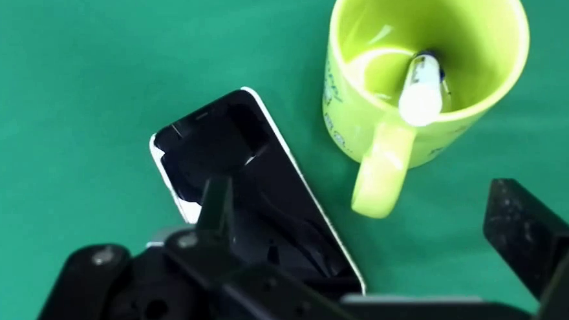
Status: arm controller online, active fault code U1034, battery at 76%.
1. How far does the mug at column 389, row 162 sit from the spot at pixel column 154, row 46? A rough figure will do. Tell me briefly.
Around 19 centimetres.
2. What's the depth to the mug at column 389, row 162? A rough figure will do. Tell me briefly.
Maybe 21 centimetres.
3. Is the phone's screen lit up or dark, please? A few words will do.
Dark, not lit up
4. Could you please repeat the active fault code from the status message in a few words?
Fault code U1034
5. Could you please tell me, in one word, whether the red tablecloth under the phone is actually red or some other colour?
Green
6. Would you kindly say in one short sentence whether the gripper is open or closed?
The gripper is open.
